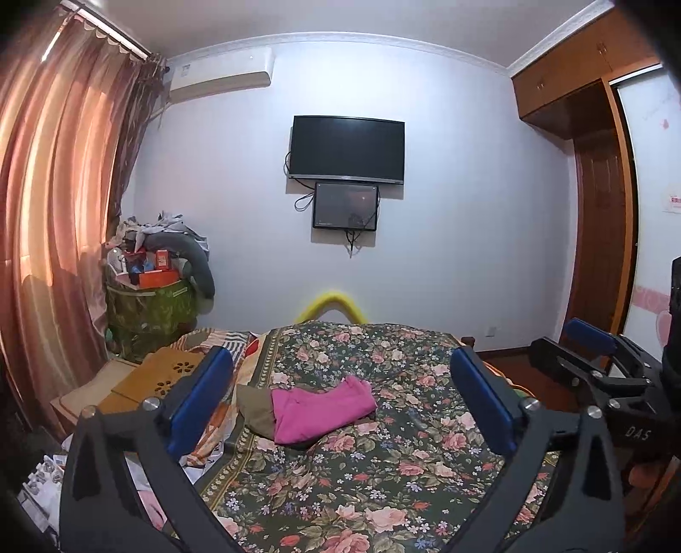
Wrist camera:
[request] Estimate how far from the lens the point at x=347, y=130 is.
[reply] It's about 4.9 feet away.
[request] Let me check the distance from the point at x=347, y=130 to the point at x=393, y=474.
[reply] roughly 5.6 feet
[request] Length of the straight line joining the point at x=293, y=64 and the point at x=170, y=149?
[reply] About 3.7 feet.
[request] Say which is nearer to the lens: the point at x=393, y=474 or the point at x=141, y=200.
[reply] Going with the point at x=393, y=474.
